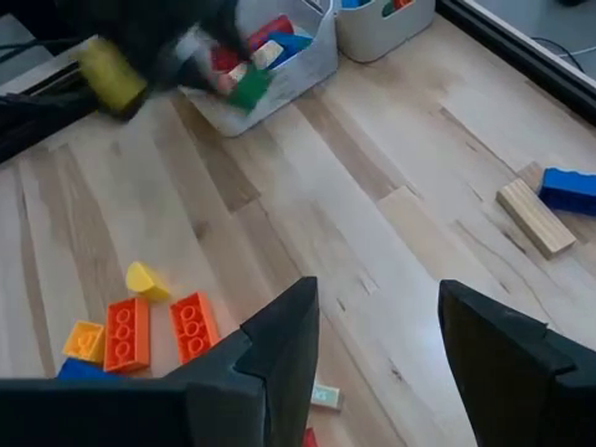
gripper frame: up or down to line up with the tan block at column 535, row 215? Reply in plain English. In the gripper frame, the vertical direction toward the tan block at column 535, row 215 is down.
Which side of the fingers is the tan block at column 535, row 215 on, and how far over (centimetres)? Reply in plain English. In the left-right direction, the tan block at column 535, row 215 is displaced from the claw by 16 cm right.
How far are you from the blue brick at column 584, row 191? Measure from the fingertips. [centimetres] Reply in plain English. The gap between the jaw tips and the blue brick at column 584, row 191 is about 30 cm.
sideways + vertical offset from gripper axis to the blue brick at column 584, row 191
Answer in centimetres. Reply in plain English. To line the gripper up with the blue brick at column 584, row 191 in its own frame, it should move 19 cm right and 4 cm down.
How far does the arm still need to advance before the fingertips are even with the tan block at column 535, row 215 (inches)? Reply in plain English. Moving straight along its axis, the tool tip reaches the level of the tan block at column 535, row 215 after 9 in.
